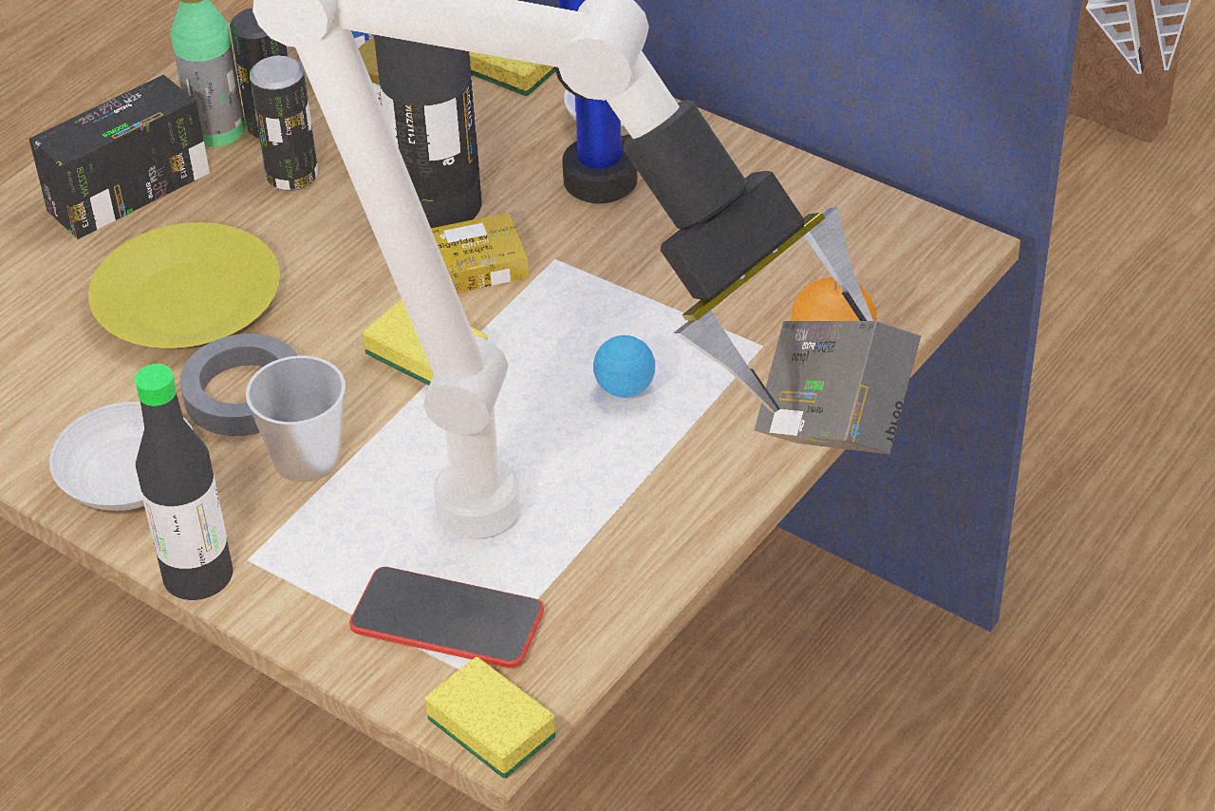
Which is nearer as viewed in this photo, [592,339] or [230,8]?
[592,339]

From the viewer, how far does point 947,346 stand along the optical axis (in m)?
2.485

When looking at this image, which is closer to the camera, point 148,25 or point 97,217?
point 97,217

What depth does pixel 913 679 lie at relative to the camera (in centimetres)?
267.9

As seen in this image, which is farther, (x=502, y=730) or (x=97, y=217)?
(x=97, y=217)

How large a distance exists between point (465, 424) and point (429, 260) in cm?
15.9

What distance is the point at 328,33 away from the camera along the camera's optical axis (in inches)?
67.05

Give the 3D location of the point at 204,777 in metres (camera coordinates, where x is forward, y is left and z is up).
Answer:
(2.608, 0.447, -0.412)

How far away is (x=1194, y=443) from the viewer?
2.937 meters

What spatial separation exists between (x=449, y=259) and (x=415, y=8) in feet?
1.862

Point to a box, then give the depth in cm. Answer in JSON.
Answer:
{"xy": [120, 156], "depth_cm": 231.0}

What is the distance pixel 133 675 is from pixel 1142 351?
1.344 metres

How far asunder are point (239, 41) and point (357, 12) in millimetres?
689

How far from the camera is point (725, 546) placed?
2.012 metres

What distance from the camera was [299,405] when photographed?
210.2cm

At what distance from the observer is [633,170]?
92.18 inches

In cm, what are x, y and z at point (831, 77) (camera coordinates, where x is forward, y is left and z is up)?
(235.7, -22.4, 32.9)

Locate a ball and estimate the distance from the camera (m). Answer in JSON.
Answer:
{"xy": [624, 366], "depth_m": 2.106}

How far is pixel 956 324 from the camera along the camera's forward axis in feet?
7.346
